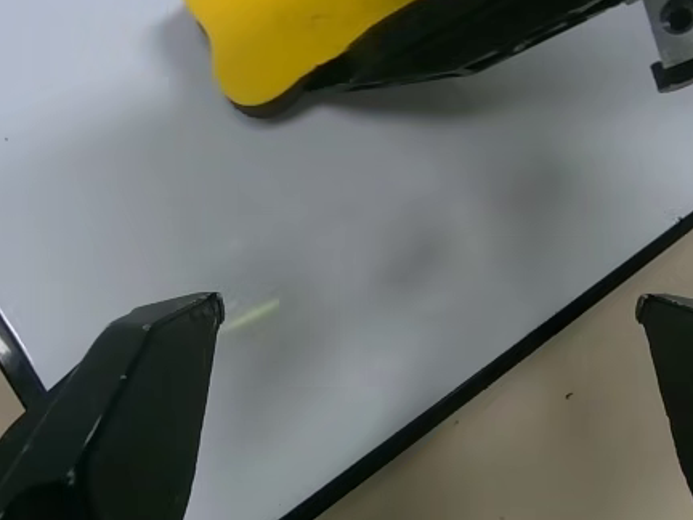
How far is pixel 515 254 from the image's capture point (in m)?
0.168

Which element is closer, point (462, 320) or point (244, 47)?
point (244, 47)

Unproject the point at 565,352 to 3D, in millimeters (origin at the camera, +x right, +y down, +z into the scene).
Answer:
(59, 25, 167)

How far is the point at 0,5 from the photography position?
0.456 ft

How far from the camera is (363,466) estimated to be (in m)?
0.146

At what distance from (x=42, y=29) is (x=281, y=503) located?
0.381 feet

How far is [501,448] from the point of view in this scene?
0.155 m

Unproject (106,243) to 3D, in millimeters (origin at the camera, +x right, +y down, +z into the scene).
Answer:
(-51, -4, 137)

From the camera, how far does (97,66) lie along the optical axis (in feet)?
0.469

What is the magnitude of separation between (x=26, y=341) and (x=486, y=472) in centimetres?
10.7

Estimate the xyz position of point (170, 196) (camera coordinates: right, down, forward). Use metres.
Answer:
(-0.039, -0.014, 0.143)

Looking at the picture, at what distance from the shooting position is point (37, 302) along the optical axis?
5.16 inches

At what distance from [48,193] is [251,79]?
0.049 metres

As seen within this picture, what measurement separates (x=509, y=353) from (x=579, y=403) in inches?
0.90

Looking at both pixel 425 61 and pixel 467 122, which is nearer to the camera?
pixel 425 61

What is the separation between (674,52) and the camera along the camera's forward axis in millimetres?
105

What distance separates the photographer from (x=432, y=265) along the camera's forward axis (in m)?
0.160

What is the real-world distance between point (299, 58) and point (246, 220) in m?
0.038

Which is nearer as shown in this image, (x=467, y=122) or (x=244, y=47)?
(x=244, y=47)

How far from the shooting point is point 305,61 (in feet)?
0.458

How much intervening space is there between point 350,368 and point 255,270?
1.25 inches
